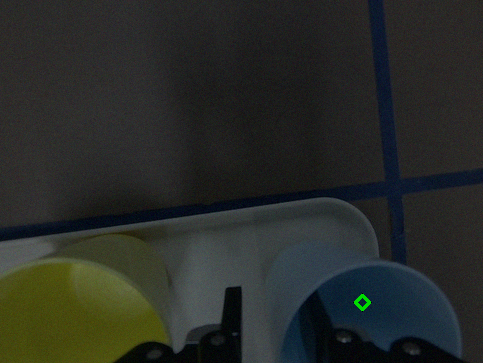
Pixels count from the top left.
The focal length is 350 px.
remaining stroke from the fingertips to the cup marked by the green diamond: 1.4 inches.
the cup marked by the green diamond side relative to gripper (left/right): Right.
